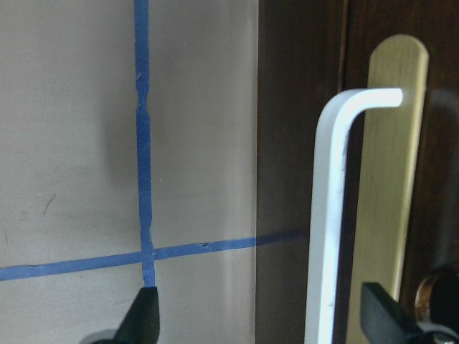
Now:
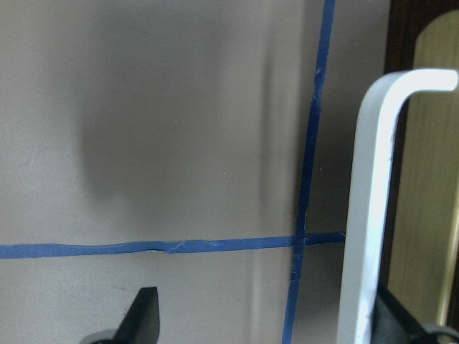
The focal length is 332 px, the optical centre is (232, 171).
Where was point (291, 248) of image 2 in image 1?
[138, 264]
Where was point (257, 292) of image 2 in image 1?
[105, 312]
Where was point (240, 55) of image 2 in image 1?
[35, 66]
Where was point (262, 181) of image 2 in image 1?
[89, 199]
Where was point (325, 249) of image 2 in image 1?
[181, 262]
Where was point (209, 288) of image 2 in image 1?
[45, 312]
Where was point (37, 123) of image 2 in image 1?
out of view
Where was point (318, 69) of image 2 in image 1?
[138, 74]
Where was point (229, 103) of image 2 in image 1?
[32, 119]
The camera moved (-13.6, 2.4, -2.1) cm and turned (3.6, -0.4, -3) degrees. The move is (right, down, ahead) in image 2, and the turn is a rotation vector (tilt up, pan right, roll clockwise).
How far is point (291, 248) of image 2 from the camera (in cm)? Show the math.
Match in image 1: (138, 264)
Lens distortion: small
With the camera's turn undone = (138, 264) rotated by (-3.6, 0.4, 3) degrees = (133, 282)
Shift in x = 133 - 291 = -158 px
Pixels from centre = 133 - 232 = -99 px
Depth = (focal length * move right - pixels from centre * move ahead) / shift = (332 * (-13.6) - (-99) * (-2.1)) / (-158) = (-4515.2 - 207.9) / (-158) = -4723.1 / (-158) = 29.9 cm
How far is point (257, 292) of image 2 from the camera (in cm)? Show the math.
Match in image 1: (105, 312)
Lens distortion: small
With the camera's turn undone = (105, 312) rotated by (-3.6, 0.4, 3) degrees = (96, 330)
Shift in x = 96 - 257 = -161 px
Pixels from centre = 96 - 232 = -136 px
Depth = (focal length * move right - pixels from centre * move ahead) / shift = (332 * (-13.6) - (-136) * (-2.1)) / (-161) = (-4515.2 - 285.6) / (-161) = -4800.8 / (-161) = 29.8 cm
